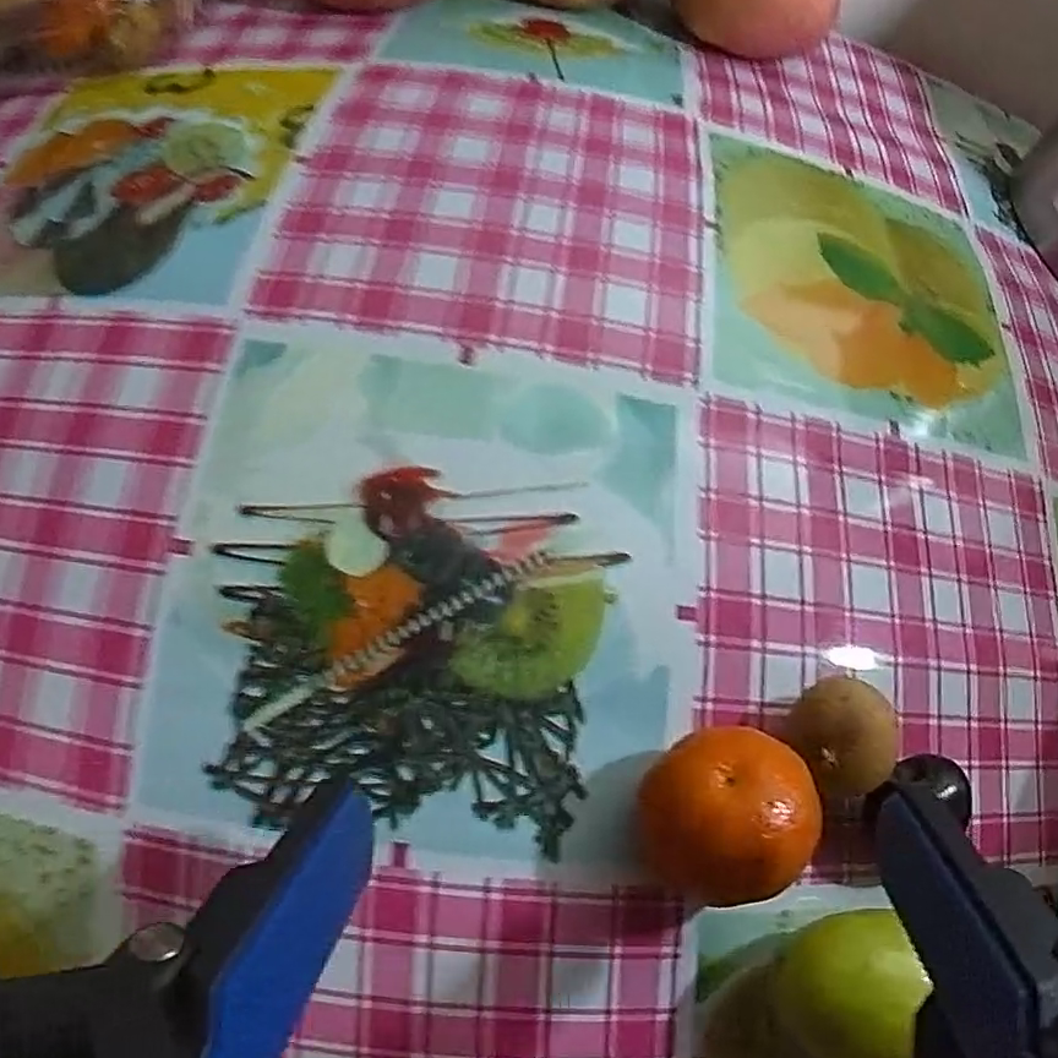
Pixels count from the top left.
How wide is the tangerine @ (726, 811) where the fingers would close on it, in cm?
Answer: 3.7
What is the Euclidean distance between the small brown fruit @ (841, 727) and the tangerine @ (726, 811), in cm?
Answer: 3.5
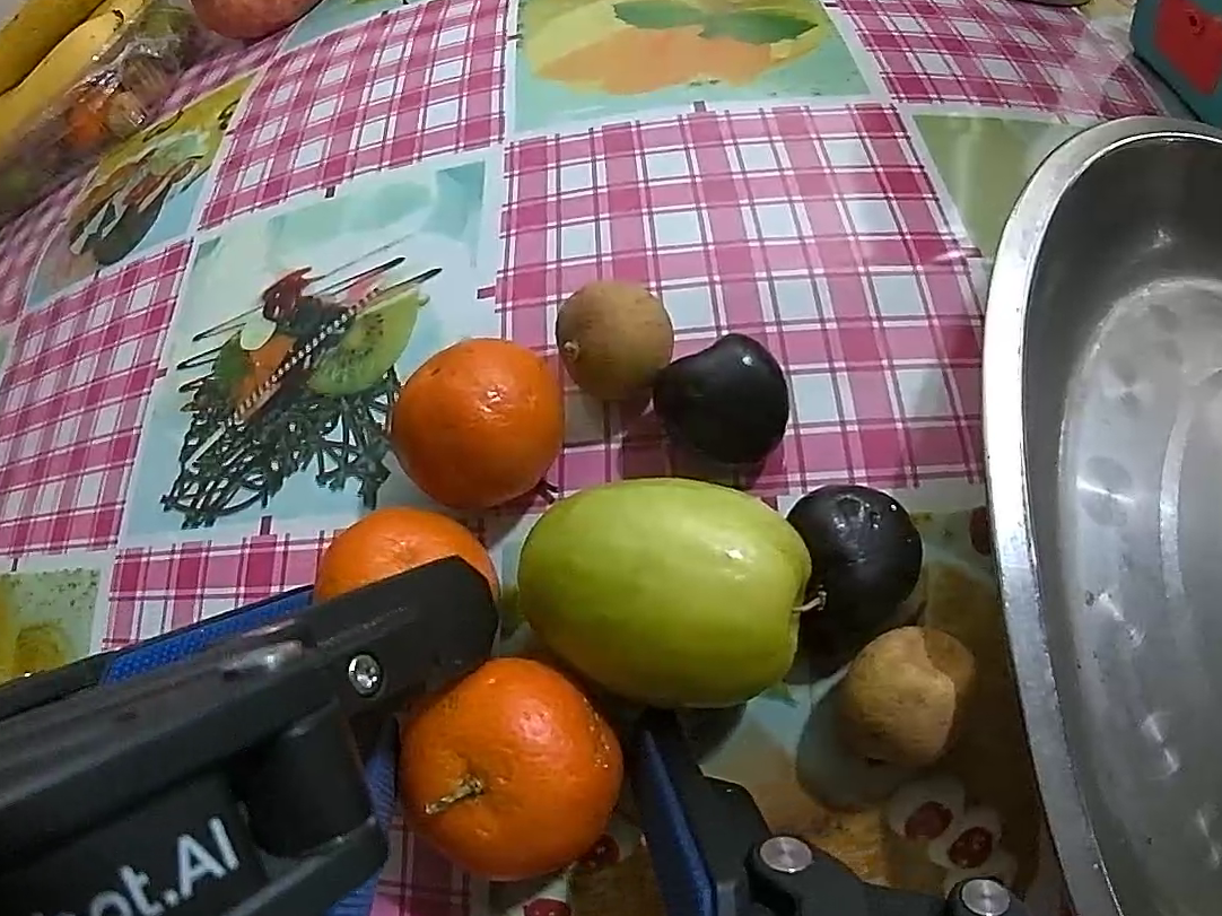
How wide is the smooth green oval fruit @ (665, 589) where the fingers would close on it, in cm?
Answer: 4.7
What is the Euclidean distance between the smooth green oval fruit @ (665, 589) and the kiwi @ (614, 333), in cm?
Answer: 5.9
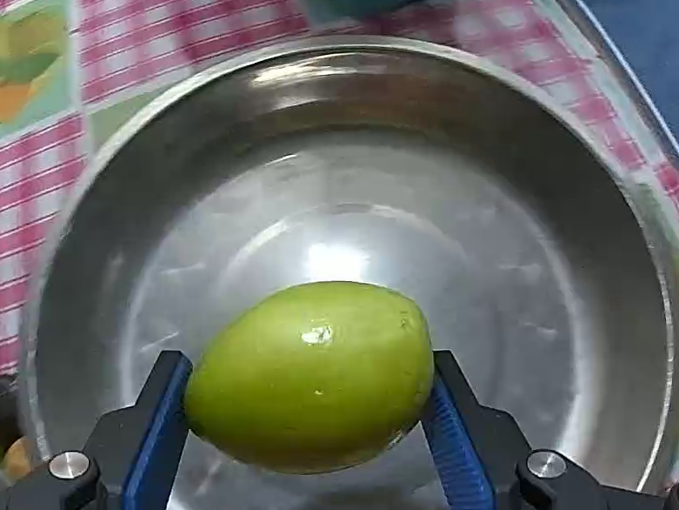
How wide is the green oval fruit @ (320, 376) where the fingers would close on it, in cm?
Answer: 4.7
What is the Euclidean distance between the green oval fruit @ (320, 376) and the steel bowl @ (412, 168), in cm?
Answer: 14.5
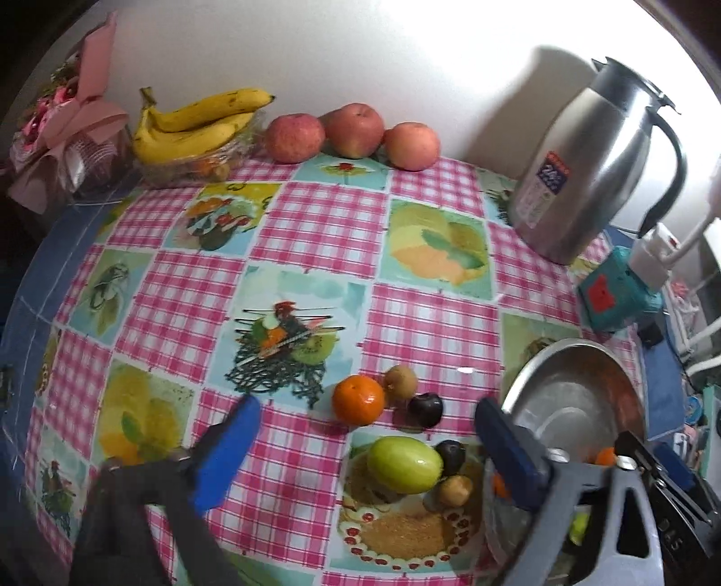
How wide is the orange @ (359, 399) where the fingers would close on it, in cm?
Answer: 3.6
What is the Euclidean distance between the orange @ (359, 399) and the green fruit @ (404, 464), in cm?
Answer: 5.3
